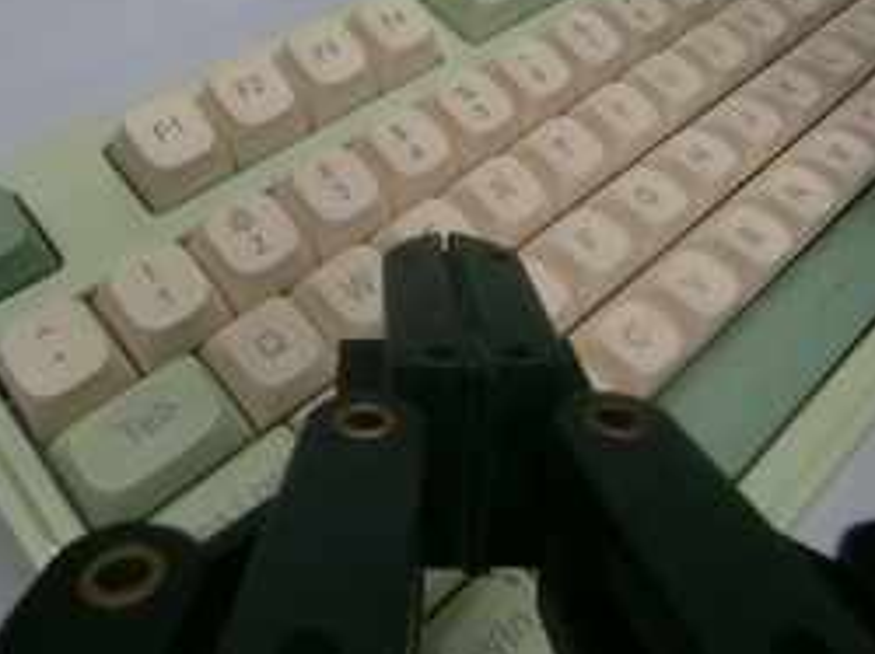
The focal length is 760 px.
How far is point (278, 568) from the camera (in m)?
0.06
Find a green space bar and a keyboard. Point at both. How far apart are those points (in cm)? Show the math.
Green space bar: pixel (757, 368), depth ≈ 13.7 cm
Keyboard: pixel (635, 96), depth ≈ 17.1 cm
Difference across the image ≈ 5.7 cm
Depth difference = 17.1 - 13.7 = 3.4 cm
Distance = sqrt(difference across the image^2 + depth difference^2) = sqrt(5.7^2 + 3.4^2) = 6.6 cm
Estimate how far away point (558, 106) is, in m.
0.17
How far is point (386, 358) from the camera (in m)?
0.08
